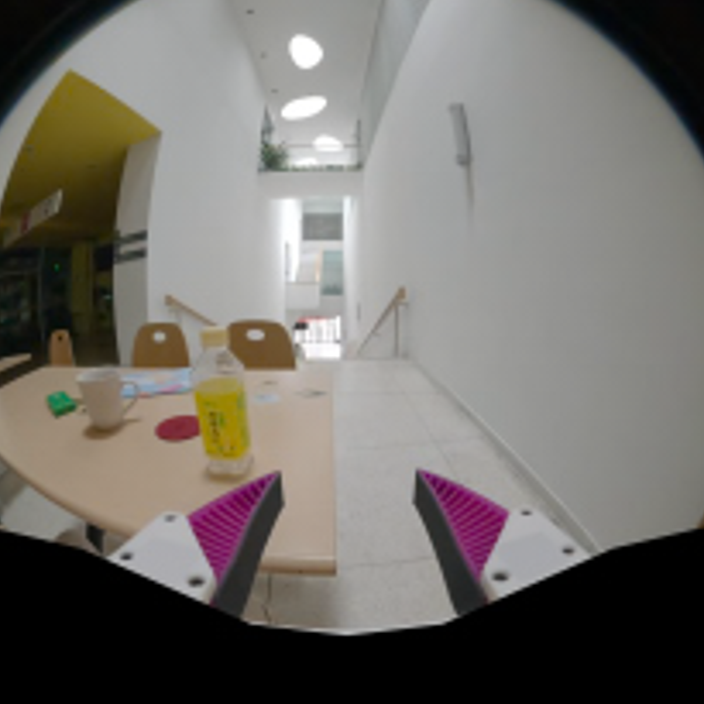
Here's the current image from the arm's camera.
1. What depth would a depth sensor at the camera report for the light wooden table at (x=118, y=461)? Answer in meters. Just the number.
0.3
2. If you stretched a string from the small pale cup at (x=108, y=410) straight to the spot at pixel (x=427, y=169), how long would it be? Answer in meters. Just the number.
3.4
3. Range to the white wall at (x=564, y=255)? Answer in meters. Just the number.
1.1
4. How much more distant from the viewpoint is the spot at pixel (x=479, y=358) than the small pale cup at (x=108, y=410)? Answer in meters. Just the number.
1.7
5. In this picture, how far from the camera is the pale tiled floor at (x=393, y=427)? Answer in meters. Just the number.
2.2
